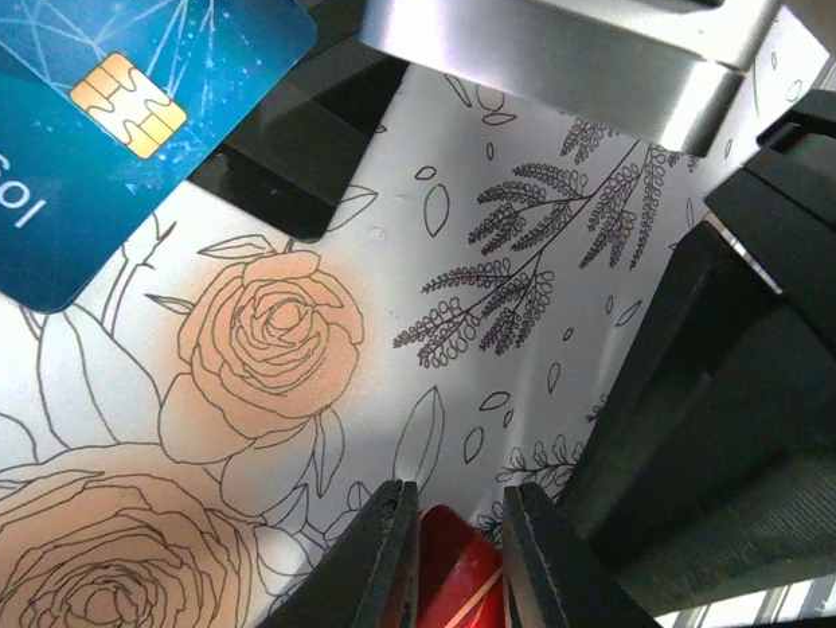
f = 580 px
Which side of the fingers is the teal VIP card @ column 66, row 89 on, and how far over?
Left 4.8 centimetres.
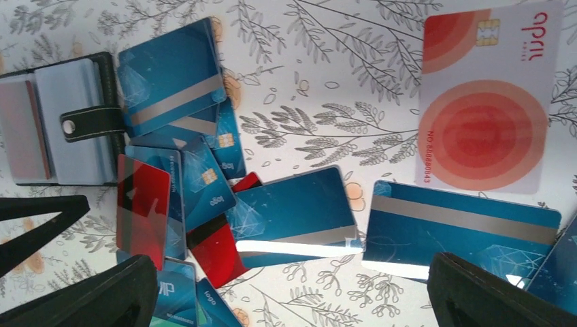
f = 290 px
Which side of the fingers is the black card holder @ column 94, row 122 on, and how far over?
Left 14.4 centimetres.
